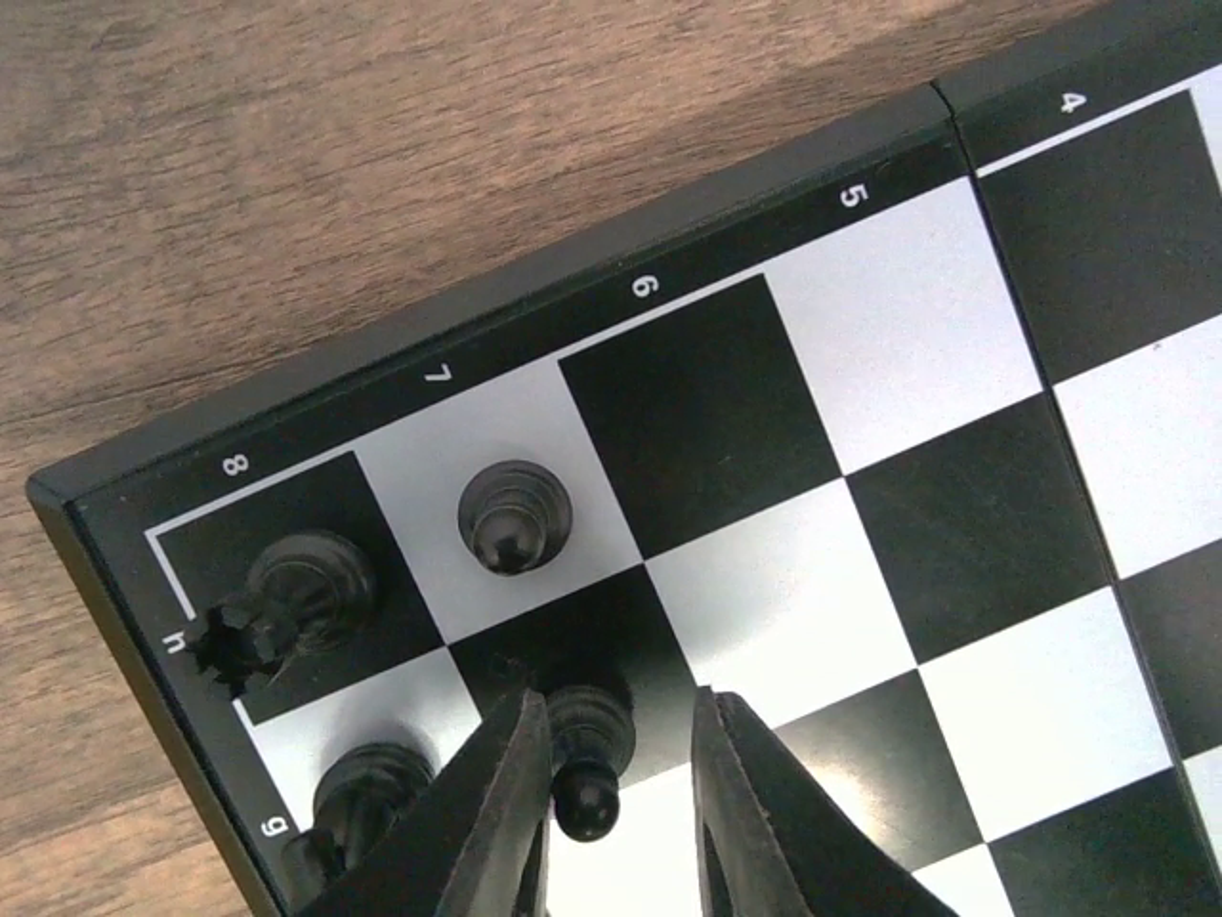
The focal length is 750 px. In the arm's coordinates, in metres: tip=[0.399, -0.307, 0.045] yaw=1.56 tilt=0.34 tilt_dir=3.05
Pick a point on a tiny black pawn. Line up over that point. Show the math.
Tiny black pawn: pixel (583, 788)
Going straight down, the gripper lands at: (620, 701)
Offset right in the picture ≈ -0.005 m
Offset up in the picture ≈ -0.005 m
Picture right, in the arm's axes = (cos(yaw), sin(yaw)) = (cos(1.56), sin(1.56)) = (0.011, 1.000)
Picture up, in the arm's axes = (-sin(yaw), cos(yaw)) = (-1.000, 0.011)
Move = offset right * picture right + offset up * picture up = -0.005 * (0.011, 1.000) + (-0.005) * (-1.000, 0.011) = (0.005, -0.005) m
New position = tip + move = (0.399, -0.307) + (0.005, -0.005) = (0.404, -0.312) m
Distance to move = sqrt(0.005^2 + (-0.005)^2) = 0.007 m
Lined up already (within 0.02 m)? 0.007 < 0.02, so yes
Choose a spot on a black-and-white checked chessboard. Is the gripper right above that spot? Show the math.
Black-and-white checked chessboard: pixel (892, 476)
Going straight down, the gripper lands at: (620, 701)
Offset right in the picture ≈ 0.041 m
Offset up in the picture ≈ 0.031 m
Picture right, in the arm's axes = (cos(yaw), sin(yaw)) = (cos(1.56), sin(1.56)) = (0.011, 1.000)
Picture up, in the arm's axes = (-sin(yaw), cos(yaw)) = (-1.000, 0.011)
Move = offset right * picture right + offset up * picture up = 0.041 * (0.011, 1.000) + 0.031 * (-1.000, 0.011) = (-0.031, 0.041) m
New position = tip + move = (0.399, -0.307) + (-0.031, 0.041) = (0.368, -0.266) m
Distance to move = sqrt((-0.031)^2 + 0.041^2) = 0.051 m
Lined up (within 0.02 m)? 0.051 >= 0.02, so no
